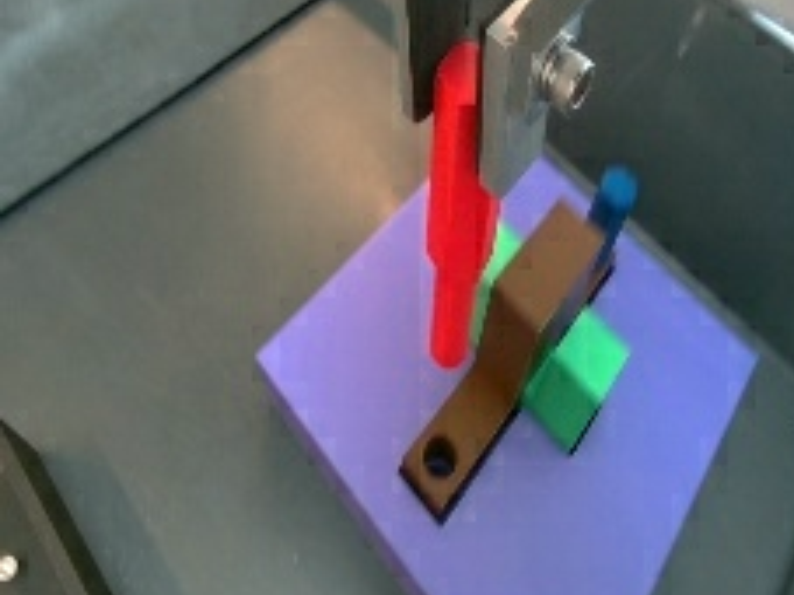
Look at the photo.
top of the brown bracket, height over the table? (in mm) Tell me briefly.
It reaches 133mm.
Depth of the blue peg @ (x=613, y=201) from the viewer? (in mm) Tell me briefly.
321mm.
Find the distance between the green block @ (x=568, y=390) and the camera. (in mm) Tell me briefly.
289mm.
